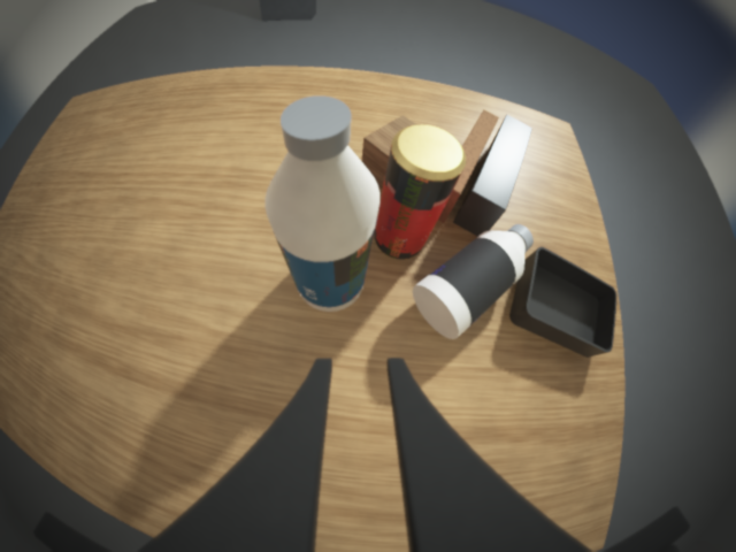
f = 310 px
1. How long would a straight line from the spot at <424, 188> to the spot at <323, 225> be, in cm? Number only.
8.2
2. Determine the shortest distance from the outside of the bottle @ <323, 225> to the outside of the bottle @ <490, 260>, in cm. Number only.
4.3
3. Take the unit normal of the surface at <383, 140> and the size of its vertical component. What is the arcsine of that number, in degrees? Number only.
90
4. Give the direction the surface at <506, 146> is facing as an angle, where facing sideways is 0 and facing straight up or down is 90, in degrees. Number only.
90
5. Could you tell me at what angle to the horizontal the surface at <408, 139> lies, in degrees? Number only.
0
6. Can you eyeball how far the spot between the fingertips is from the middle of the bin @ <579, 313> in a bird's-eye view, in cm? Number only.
24.4
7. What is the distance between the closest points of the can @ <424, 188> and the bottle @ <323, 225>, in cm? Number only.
2.4
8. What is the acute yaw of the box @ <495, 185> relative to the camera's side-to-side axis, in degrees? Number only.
60
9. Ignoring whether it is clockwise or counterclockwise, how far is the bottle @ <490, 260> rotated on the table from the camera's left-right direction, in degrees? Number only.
38
